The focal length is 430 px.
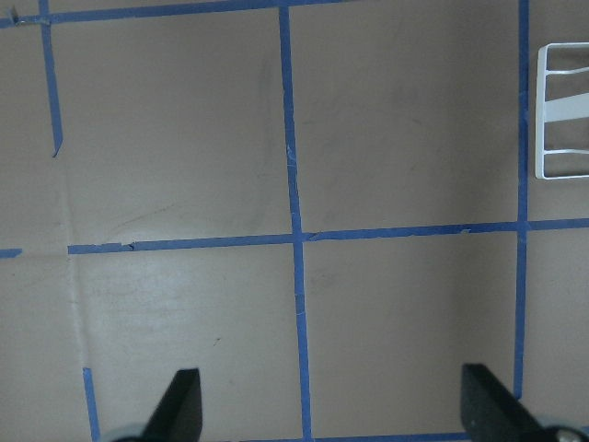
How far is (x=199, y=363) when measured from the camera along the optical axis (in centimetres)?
48.2

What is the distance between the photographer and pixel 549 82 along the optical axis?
0.429m

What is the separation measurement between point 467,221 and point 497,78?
14.7 centimetres

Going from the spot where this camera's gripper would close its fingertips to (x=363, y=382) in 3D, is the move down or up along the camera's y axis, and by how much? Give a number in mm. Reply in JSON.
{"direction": "down", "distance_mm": 124}

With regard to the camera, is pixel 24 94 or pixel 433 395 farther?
pixel 433 395

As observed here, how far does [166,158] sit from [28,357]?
0.918 feet

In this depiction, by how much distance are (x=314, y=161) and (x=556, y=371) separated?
0.356m

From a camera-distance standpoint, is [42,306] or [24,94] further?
[42,306]

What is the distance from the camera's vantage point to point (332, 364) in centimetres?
47.9

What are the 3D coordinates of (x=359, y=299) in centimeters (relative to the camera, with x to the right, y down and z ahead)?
(6.9, 8.6, 46.7)

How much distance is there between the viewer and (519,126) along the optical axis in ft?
1.433

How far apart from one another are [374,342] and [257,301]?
0.449 ft

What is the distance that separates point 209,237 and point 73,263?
15.4 cm

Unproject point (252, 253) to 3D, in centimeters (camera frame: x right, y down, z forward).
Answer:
(-4.7, 3.5, 46.2)

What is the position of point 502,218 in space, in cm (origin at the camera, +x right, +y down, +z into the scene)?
(21.8, -0.3, 45.1)

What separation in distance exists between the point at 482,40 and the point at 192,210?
0.342 metres

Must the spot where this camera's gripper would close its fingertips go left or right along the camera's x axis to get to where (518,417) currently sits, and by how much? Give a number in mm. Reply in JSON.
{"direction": "right", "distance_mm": 46}

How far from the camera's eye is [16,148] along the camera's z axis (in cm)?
45.1

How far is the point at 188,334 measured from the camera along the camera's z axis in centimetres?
47.7

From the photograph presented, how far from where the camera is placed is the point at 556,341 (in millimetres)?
469

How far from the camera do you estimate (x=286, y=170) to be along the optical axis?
44.9 cm

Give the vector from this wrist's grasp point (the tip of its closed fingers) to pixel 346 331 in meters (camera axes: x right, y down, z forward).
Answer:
(0.044, 0.064, 0.313)

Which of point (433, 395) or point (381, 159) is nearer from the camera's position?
point (381, 159)

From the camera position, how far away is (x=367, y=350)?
0.476m

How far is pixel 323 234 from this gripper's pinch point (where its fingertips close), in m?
0.301
